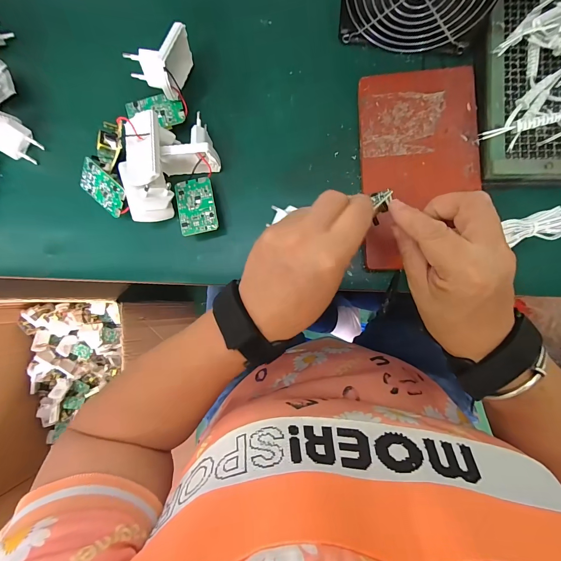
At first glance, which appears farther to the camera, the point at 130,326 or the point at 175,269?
the point at 130,326

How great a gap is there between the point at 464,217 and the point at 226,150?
0.23 m

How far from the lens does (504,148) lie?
9.88 inches

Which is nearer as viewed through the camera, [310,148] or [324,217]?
[324,217]

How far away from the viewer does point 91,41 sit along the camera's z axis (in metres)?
0.32

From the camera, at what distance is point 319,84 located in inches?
11.83

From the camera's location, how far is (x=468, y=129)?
267 mm

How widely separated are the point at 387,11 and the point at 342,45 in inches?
2.04

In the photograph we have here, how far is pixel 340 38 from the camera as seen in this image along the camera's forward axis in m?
0.29

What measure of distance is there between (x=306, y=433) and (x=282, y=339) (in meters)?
0.06

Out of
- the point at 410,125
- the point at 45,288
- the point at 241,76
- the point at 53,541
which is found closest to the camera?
the point at 53,541

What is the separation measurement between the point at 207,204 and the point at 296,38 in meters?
0.19

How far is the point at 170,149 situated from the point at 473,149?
26.7 cm

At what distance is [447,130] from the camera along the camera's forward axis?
0.885 ft

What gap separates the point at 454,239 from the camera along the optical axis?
0.608 feet

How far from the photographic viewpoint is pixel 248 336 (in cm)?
20.5

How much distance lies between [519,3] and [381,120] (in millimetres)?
143

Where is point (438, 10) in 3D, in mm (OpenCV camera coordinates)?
(126, -217, 245)

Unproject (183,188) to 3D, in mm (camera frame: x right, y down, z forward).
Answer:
(-93, -89, 294)

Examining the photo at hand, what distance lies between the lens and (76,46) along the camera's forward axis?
32.3 centimetres

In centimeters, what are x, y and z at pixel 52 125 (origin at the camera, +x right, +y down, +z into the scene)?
(-24.4, -16.5, 32.6)

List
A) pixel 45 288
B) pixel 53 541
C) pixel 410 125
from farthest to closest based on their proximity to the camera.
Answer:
pixel 45 288 → pixel 410 125 → pixel 53 541

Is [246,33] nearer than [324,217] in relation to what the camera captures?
No
